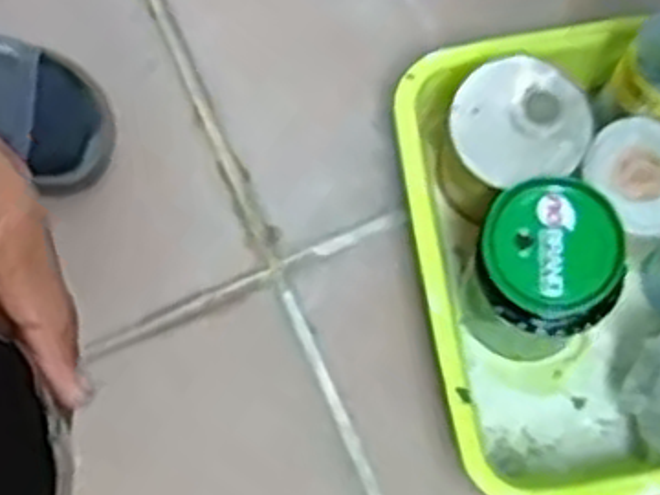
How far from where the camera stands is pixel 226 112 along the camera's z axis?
91.9 centimetres

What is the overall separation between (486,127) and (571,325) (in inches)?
5.73

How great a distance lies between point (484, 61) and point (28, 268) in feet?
1.709

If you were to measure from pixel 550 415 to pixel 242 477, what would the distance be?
9.20 inches

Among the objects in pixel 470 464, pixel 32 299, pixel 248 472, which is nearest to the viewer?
pixel 32 299

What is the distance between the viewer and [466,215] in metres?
0.880

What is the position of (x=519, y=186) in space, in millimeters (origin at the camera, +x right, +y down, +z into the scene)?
(127, -41, 768)

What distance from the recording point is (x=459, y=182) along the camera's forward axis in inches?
34.30

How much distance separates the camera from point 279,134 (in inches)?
35.81

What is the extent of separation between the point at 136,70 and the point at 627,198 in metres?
0.404

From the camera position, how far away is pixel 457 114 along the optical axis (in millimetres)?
786

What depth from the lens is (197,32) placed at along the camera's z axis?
3.072 feet

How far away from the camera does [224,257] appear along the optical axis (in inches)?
35.02

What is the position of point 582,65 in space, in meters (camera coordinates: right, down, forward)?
(0.183, -0.133, 0.828)

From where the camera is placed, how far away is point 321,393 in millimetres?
868

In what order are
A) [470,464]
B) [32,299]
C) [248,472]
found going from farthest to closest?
1. [248,472]
2. [470,464]
3. [32,299]

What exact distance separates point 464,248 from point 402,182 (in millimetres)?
70

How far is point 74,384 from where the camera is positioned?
0.349 m

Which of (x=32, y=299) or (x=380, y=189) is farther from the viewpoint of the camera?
(x=380, y=189)

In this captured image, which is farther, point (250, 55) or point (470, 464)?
point (250, 55)

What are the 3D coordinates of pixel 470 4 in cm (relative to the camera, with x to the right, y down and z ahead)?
(11.2, -19.5, 91.1)
